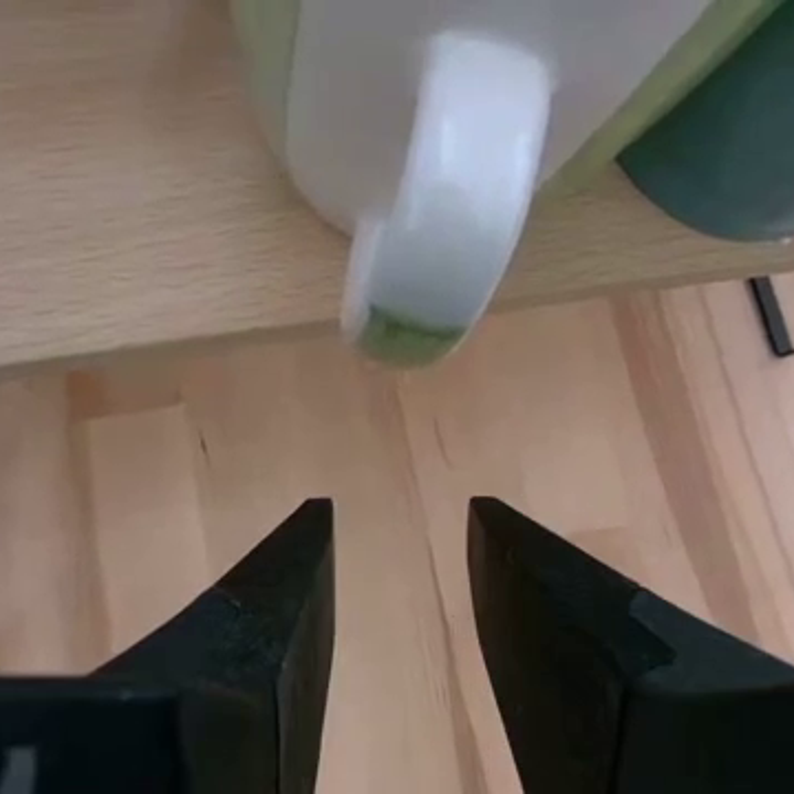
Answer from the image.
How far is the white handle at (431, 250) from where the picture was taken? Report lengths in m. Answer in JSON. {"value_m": 0.084}
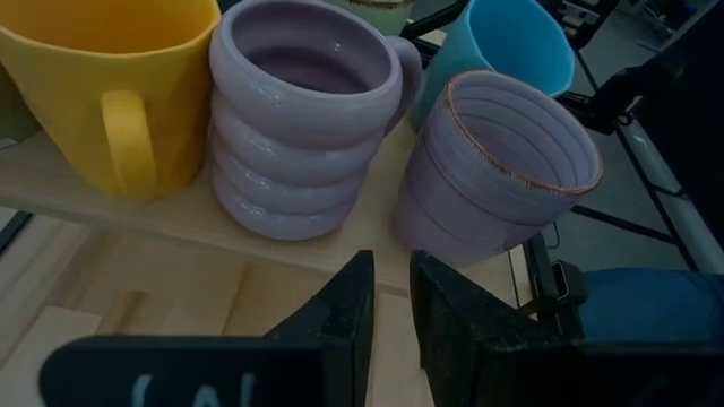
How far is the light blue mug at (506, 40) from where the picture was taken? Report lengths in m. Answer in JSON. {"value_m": 0.276}
